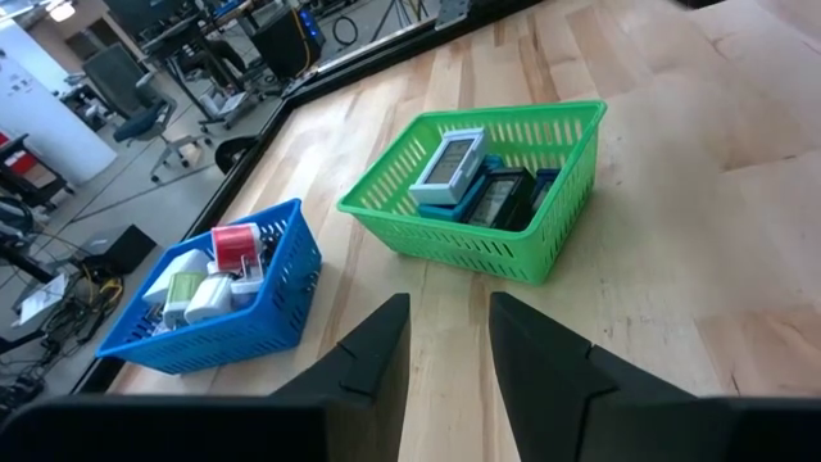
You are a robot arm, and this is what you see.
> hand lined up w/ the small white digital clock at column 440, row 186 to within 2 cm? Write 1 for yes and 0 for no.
1
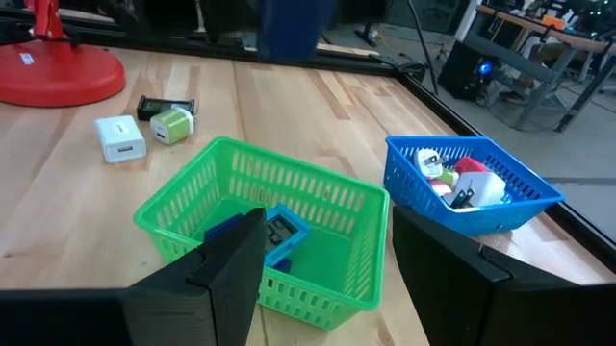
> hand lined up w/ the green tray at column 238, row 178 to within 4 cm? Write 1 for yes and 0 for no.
0
